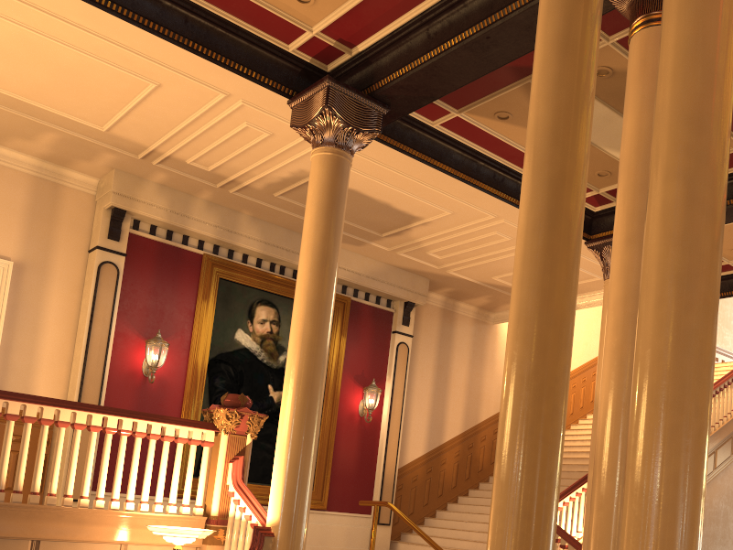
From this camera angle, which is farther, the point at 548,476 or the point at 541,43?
the point at 541,43

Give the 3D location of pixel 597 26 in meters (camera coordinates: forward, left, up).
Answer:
(4.53, -1.23, 1.32)

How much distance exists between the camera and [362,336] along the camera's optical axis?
1331cm

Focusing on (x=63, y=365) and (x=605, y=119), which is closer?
(x=605, y=119)

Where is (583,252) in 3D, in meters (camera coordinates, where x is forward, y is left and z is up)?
(11.67, -3.15, 0.35)

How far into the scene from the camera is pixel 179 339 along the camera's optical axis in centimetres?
1147

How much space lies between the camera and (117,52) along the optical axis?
8.33m

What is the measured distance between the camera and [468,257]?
12.5 meters

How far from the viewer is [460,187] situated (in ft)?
33.2

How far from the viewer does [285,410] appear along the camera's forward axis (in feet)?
22.2

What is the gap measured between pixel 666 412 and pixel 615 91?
15.9 ft

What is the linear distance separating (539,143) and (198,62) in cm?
482

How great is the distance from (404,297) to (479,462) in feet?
12.0

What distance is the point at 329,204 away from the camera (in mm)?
7258

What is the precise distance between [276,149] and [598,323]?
10062 mm

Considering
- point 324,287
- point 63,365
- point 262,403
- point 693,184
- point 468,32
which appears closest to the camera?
point 693,184

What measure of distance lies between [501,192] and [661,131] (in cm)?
553

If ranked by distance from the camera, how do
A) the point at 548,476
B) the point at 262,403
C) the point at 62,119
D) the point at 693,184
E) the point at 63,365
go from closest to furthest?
1. the point at 693,184
2. the point at 548,476
3. the point at 62,119
4. the point at 63,365
5. the point at 262,403

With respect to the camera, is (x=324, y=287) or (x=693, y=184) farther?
(x=324, y=287)

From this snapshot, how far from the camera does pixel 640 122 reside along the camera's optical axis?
4897 millimetres

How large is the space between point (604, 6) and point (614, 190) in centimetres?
375

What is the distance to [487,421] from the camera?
49.1 feet

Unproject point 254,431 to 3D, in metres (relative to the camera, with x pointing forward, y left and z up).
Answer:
(7.81, 1.08, -1.52)
